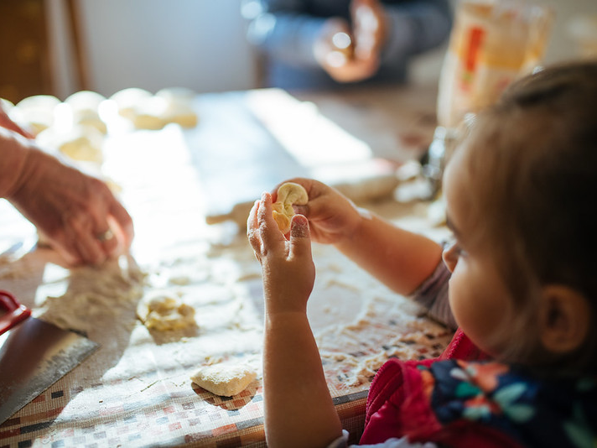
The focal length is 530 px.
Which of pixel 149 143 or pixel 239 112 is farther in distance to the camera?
pixel 239 112

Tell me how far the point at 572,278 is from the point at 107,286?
67cm

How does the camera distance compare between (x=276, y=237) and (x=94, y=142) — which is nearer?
(x=276, y=237)

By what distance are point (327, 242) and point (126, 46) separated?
2.39 meters

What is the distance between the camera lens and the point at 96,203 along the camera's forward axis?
0.87 metres

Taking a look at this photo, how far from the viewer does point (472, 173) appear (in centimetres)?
46

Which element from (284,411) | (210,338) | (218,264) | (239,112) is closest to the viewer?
(284,411)

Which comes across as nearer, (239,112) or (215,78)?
(239,112)

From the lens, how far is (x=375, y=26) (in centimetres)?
175

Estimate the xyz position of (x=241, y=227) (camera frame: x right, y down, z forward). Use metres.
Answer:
(-0.11, 0.01, 1.03)

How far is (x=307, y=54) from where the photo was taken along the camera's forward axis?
1.95 metres

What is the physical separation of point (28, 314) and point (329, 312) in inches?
16.6

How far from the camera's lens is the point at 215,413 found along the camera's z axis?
588 millimetres

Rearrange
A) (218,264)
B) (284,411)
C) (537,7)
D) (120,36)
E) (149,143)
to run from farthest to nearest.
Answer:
1. (120,36)
2. (149,143)
3. (537,7)
4. (218,264)
5. (284,411)

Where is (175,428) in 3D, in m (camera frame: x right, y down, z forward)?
(-0.13, 0.22, 0.56)

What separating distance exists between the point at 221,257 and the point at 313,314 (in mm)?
232

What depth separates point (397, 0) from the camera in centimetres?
217

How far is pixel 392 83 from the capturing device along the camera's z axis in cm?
199

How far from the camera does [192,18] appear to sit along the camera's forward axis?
2863 mm

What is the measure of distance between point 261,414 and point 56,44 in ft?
8.21

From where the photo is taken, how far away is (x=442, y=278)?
2.53 ft

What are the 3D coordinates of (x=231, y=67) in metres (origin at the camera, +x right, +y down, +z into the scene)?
(-0.39, -0.90, 3.02)

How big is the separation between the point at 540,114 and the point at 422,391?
27 cm
